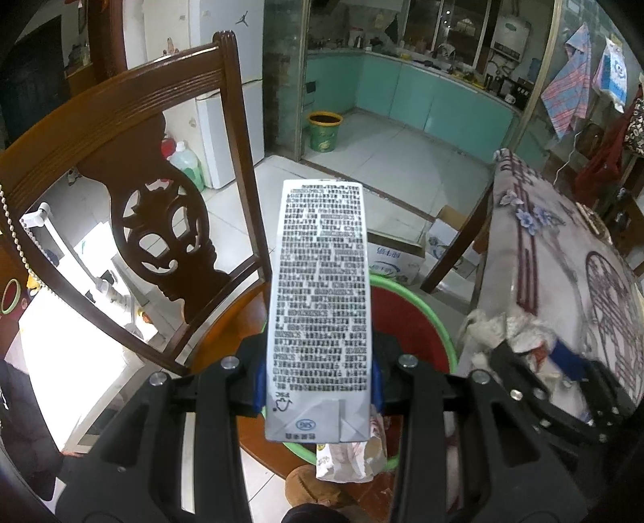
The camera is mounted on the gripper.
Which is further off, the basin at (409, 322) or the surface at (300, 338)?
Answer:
The basin at (409, 322).
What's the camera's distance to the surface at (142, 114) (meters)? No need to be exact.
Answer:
0.22 meters.
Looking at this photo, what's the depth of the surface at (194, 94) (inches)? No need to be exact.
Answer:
11 inches.
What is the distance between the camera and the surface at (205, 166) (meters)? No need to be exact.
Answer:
1.31 meters.
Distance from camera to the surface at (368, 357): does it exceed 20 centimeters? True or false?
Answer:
False.
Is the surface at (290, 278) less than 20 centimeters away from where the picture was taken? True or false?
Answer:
True.
